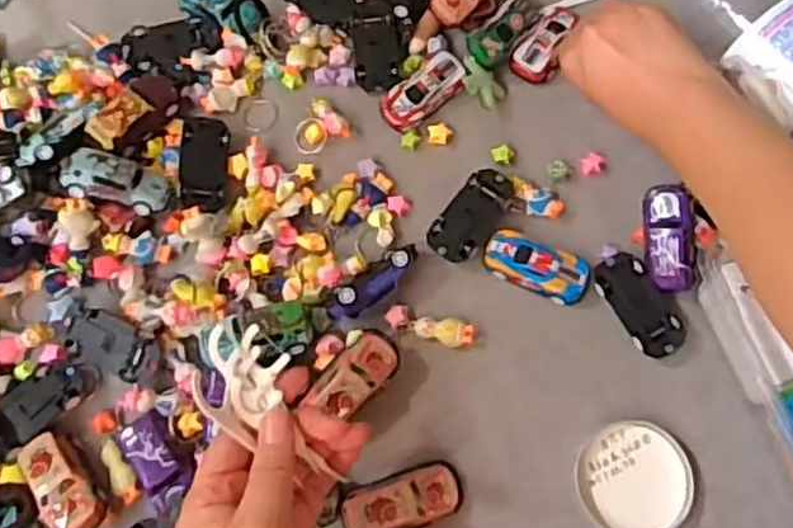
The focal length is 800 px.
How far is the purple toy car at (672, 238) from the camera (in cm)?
48.2
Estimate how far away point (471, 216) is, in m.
0.496
